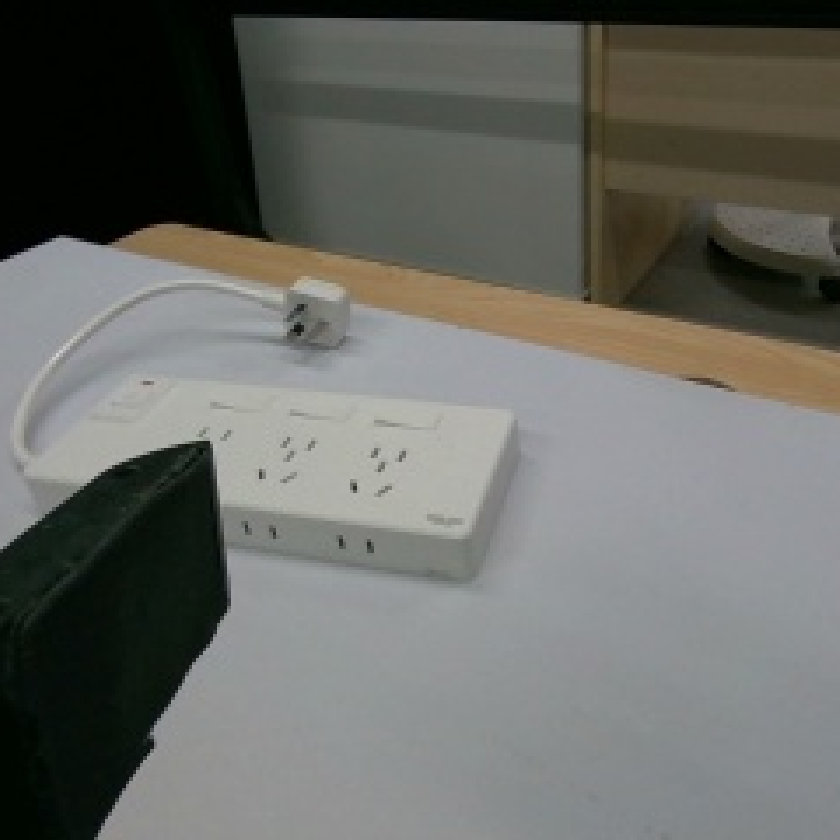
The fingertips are 16 centimetres off the table.
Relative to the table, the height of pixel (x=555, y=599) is 0 centimetres.
